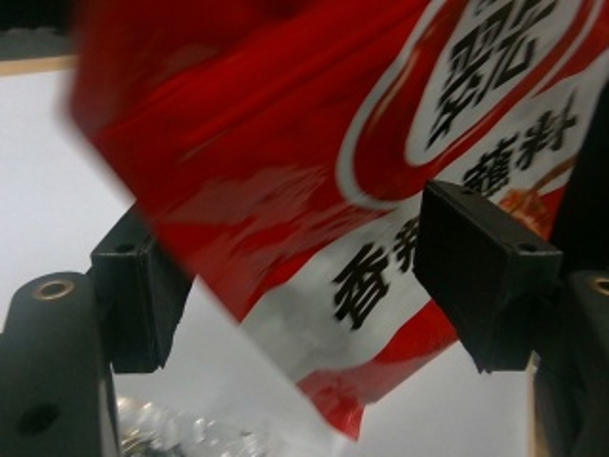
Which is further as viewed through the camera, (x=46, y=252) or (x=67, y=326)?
(x=46, y=252)

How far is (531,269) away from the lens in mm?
75

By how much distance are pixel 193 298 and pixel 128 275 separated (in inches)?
6.74

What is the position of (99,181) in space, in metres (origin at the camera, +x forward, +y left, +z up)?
(0.297, 0.152, 0.035)

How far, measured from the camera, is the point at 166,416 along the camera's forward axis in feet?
0.573

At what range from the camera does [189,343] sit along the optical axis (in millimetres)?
215

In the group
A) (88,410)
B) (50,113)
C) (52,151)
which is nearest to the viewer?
(88,410)

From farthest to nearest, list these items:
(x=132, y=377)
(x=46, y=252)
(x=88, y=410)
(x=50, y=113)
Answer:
(x=50, y=113) > (x=46, y=252) > (x=132, y=377) > (x=88, y=410)

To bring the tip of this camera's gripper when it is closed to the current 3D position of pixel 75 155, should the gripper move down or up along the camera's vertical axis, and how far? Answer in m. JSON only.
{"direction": "up", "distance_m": 0.053}

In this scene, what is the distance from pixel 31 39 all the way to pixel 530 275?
2611 mm

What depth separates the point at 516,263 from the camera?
0.074 metres

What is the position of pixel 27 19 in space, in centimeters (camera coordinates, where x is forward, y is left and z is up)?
(198.6, 139.2, 104.9)

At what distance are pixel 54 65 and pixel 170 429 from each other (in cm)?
42.2

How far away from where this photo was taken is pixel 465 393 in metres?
0.254

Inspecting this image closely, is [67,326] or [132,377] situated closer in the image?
[67,326]

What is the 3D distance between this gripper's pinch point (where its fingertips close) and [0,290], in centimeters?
18.2

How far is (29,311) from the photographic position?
2.67 inches

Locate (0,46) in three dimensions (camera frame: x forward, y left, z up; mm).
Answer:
(1826, 1408, 844)

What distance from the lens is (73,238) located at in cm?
24.4

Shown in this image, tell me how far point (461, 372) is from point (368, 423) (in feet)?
0.282

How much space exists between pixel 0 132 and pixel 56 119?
49 mm

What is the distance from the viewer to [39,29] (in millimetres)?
2080

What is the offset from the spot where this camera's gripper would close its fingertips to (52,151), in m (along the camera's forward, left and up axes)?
(0.198, 0.193, 0.055)

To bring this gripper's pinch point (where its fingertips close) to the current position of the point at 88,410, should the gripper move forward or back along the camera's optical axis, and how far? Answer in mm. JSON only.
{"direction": "back", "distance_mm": 57}

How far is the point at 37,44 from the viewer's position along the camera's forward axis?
199.2 cm
